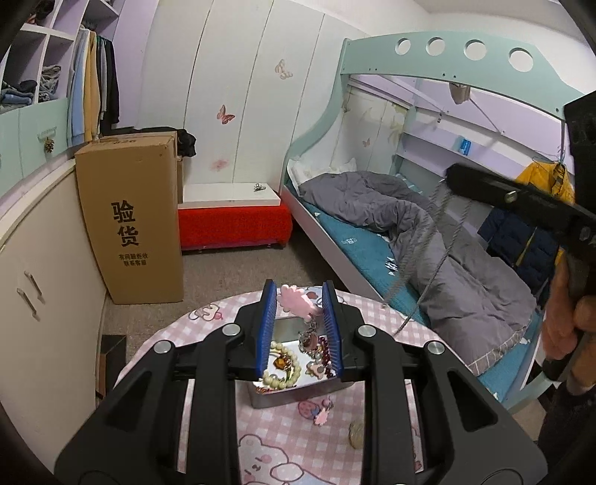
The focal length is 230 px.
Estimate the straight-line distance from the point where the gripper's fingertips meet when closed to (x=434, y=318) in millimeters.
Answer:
789

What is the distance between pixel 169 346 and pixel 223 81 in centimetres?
158.8

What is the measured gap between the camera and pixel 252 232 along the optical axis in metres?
1.502

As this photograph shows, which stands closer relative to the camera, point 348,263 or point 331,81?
point 348,263

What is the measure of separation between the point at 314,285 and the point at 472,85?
1.423m

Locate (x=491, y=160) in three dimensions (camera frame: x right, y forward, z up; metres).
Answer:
(1.466, 1.247, 0.531)

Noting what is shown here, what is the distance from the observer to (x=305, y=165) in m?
1.732

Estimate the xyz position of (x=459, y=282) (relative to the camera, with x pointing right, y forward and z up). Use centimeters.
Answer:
(62.3, 72.5, -20.3)

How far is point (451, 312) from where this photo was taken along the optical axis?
2.080 ft

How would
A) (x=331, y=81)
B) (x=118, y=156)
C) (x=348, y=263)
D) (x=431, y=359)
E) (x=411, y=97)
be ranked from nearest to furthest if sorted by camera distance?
1. (x=431, y=359)
2. (x=118, y=156)
3. (x=348, y=263)
4. (x=331, y=81)
5. (x=411, y=97)

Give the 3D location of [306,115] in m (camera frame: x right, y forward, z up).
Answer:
(0.049, 1.573, 0.854)

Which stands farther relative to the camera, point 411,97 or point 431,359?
point 411,97

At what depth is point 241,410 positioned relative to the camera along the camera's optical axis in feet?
0.669

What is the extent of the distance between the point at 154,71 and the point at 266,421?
5.498ft

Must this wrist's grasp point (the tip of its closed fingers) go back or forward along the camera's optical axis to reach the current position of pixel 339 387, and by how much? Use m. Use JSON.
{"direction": "forward", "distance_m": 0.108}

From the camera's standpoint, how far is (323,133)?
1.682 metres

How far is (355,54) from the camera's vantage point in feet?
4.103

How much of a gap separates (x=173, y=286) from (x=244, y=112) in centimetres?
117.8

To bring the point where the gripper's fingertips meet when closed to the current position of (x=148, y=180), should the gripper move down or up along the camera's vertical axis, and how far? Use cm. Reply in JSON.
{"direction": "up", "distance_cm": 22.6}

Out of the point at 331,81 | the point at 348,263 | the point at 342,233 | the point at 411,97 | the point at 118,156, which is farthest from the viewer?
the point at 411,97

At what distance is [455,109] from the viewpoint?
1.454 meters

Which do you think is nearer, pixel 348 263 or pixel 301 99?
pixel 348 263

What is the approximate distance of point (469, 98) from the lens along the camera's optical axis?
0.790m

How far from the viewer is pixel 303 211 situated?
4.800 feet

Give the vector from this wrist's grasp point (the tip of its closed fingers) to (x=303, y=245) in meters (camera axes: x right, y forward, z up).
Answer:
(0.031, 1.679, -0.081)

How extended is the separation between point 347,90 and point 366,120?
33.1 centimetres

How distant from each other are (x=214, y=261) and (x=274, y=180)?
0.771 metres
